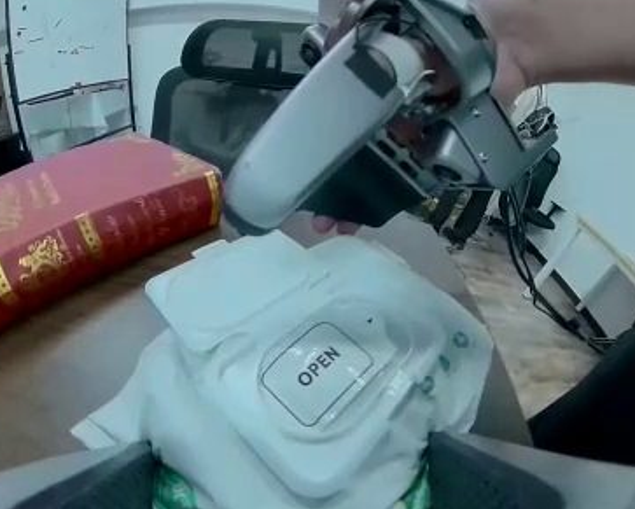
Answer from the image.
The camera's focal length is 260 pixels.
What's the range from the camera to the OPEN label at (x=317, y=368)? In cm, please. I'd say 9.2 cm.
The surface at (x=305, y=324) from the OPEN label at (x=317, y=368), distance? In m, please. I get 0.022 m.
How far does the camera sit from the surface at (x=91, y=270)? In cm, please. The surface at (x=91, y=270) sits about 13.8 cm away.
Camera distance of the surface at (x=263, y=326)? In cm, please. Approximately 10.6 cm.
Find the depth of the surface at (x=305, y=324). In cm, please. About 10.9 cm.
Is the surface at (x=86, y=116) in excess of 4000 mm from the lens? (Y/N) N
